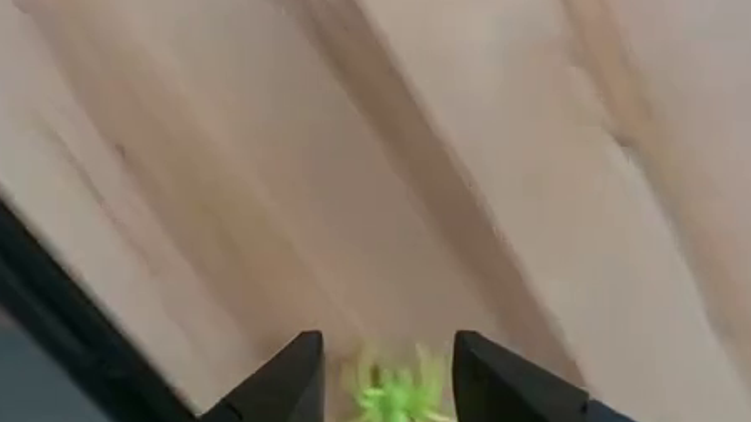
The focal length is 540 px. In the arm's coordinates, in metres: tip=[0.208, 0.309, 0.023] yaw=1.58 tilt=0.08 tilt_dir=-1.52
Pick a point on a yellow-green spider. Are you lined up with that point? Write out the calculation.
Yellow-green spider: at (388, 402)
Where the gripper would land: (399, 287)
Gap right in the picture ≈ -0.002 m
Gap up in the picture ≈ -0.035 m
Picture right, in the arm's axes = (cos(yaw), sin(yaw)) = (cos(1.58), sin(1.58)) = (-0.009, 1.000)
Picture up, in the arm's axes = (-sin(yaw), cos(yaw)) = (-1.000, -0.009)
Move = gap right × picture right + gap up × picture up = -0.002 × (-0.009, 1.000) + (-0.035) × (-1.000, -0.009) = (0.035, -0.002) m
New position = tip + move = (0.208, 0.309) + (0.035, -0.002) = (0.243, 0.307) m
Length of the move = √(0.035² + (-0.002)²) = 0.035 m
Lined up (within 0.02 m)? 0.035 ≥ 0.02, so no
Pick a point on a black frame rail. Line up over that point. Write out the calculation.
Black frame rail: at (4, 277)
Where the gripper would land: (399, 287)
Gap right in the picture ≈ -0.103 m
Gap up in the picture ≈ 0.002 m
Picture right, in the arm's axes = (cos(yaw), sin(yaw)) = (cos(1.58), sin(1.58)) = (-0.009, 1.000)
Picture up, in the arm's axes = (-sin(yaw), cos(yaw)) = (-1.000, -0.009)
Move = gap right × picture right + gap up × picture up = -0.103 × (-0.009, 1.000) + 0.002 × (-1.000, -0.009) = (-0.001, -0.103) m
New position = tip + move = (0.208, 0.309) + (-0.001, -0.103) = (0.207, 0.206) m
Length of the move = √((-0.001)² + (-0.103)²) = 0.103 m
Lined up already (within 0.02 m)? 0.103 ≥ 0.02, so no
